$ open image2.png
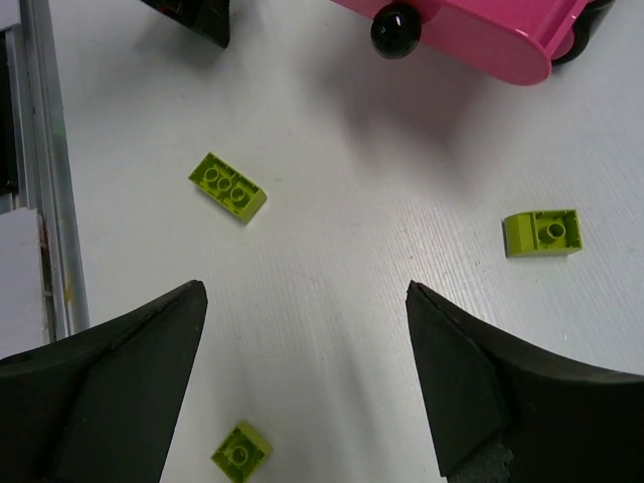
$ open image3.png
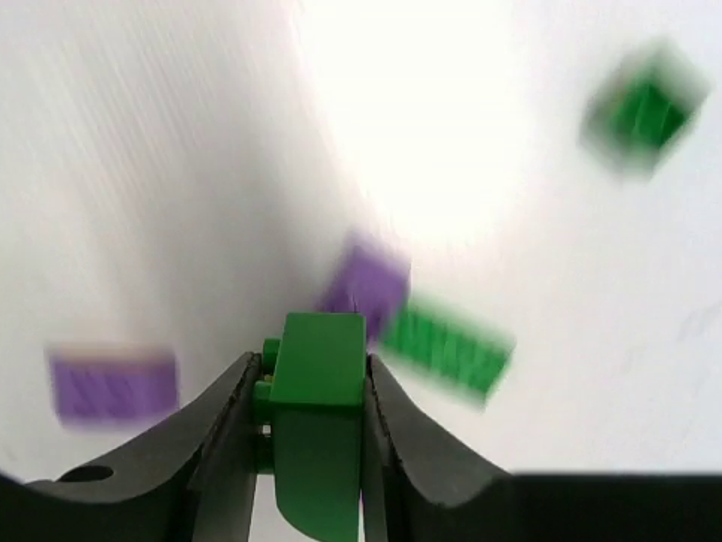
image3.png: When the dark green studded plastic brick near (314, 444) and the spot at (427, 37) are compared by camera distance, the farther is the spot at (427, 37).
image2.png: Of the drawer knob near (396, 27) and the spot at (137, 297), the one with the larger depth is the spot at (137, 297).
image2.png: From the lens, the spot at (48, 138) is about 41.5 centimeters away.
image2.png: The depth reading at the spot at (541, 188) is 32.7 centimeters.
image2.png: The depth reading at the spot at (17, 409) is 5.8 centimeters.
